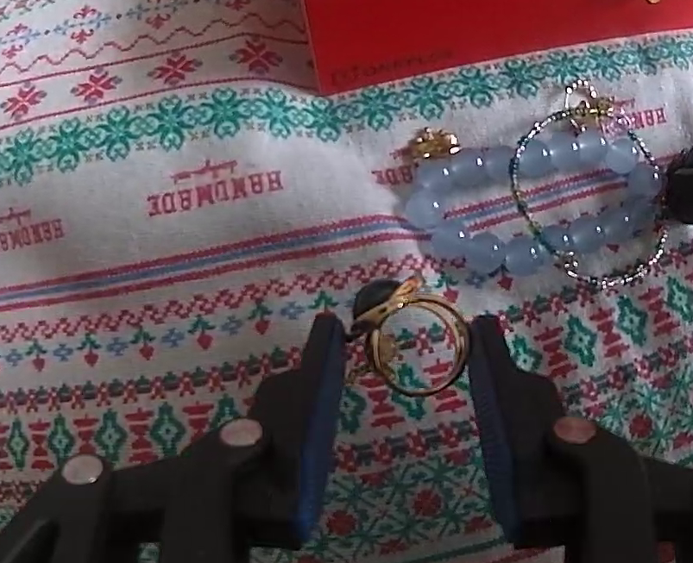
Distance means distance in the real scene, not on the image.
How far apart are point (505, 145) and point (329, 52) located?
0.215 feet

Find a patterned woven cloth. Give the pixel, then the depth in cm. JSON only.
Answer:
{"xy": [21, 140], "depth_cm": 15.0}

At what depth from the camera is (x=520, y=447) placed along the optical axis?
80mm

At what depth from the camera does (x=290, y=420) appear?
0.088 metres

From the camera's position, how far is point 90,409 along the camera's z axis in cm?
14.7

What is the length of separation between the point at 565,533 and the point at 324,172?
121 millimetres

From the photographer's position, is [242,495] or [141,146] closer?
[242,495]

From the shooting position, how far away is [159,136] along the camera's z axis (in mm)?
154

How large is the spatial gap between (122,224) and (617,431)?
0.521 ft

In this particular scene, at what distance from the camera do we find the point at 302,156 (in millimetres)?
160

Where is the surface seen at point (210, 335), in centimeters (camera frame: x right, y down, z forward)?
(-4.0, 1.7, 15.2)

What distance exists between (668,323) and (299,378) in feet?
0.381

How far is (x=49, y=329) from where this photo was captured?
0.154 meters

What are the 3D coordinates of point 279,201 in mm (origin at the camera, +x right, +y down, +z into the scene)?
(-20, -23, 153)

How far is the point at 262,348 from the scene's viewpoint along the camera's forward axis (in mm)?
150

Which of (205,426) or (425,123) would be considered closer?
(205,426)

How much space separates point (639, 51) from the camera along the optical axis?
16.9cm

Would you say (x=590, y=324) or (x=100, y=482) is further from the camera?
(x=590, y=324)
